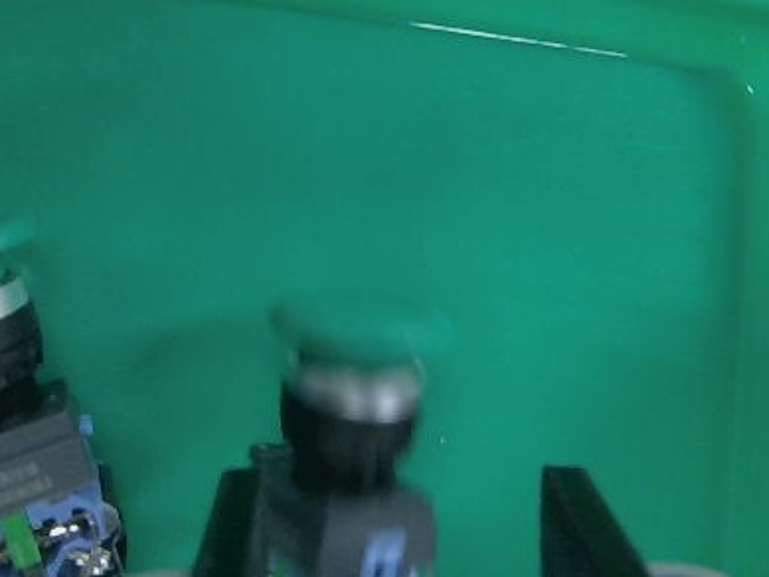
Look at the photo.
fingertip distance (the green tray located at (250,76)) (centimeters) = 11.0
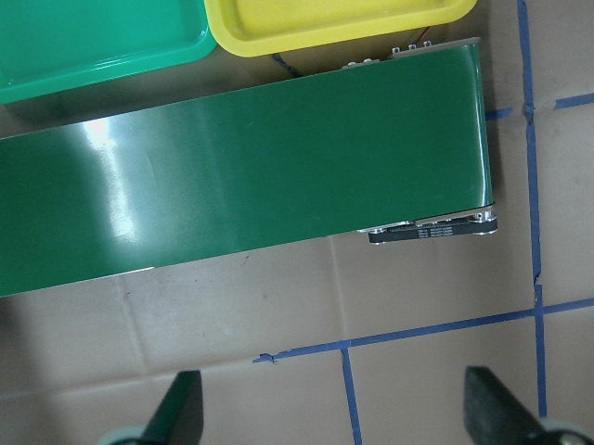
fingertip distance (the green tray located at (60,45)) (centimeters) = 44.9
